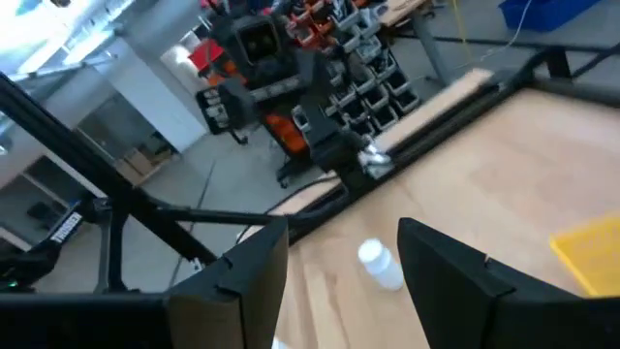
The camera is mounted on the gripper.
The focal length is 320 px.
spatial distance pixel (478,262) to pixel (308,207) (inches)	24.7
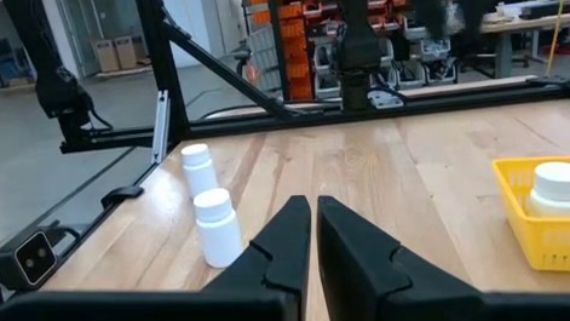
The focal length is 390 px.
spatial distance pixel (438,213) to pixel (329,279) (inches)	14.7
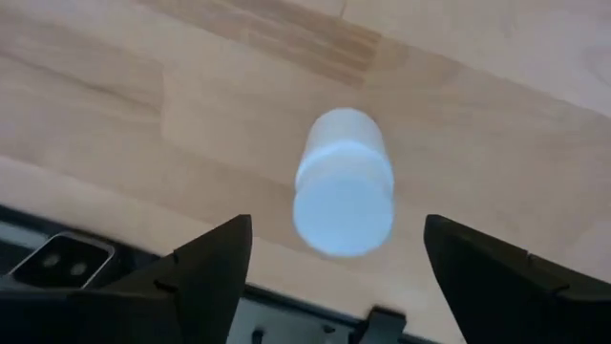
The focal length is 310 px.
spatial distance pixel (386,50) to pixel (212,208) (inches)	5.5
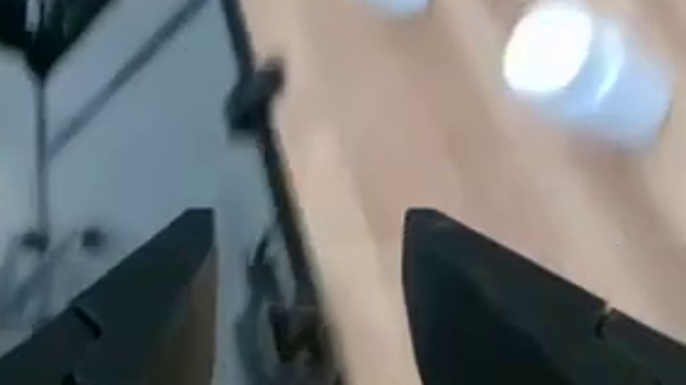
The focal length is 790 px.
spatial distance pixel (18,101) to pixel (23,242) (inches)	24.9
